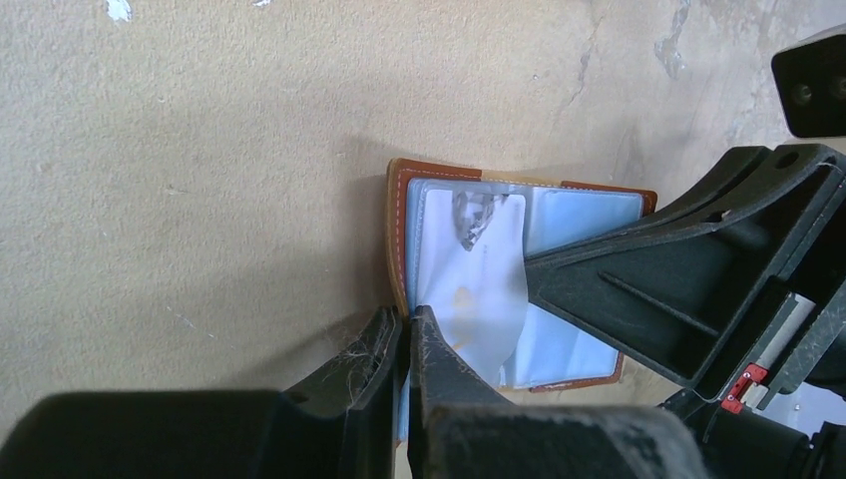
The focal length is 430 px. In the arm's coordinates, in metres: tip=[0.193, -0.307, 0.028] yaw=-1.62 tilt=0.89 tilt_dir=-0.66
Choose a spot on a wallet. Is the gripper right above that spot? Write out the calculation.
Wallet: at (474, 219)
Spot straight below the gripper: (379, 303)
Gap right in the picture ~ 0.030 m
Gap up in the picture ~ 0.033 m
Picture right, in the arm's axes = (cos(yaw), sin(yaw)) = (cos(-1.62), sin(-1.62)) = (-0.049, -0.999)
Picture up, in the arm's axes = (-sin(yaw), cos(yaw)) = (0.999, -0.049)
Move = gap right * picture right + gap up * picture up = 0.030 * (-0.049, -0.999) + 0.033 * (0.999, -0.049) = (0.031, -0.032) m
New position = tip + move = (0.193, -0.307) + (0.031, -0.032) = (0.224, -0.339) m
Length of the move = sqrt(0.031**2 + (-0.032)**2) = 0.045 m
Lined up (within 0.02 m)? 0.045 >= 0.02, so no
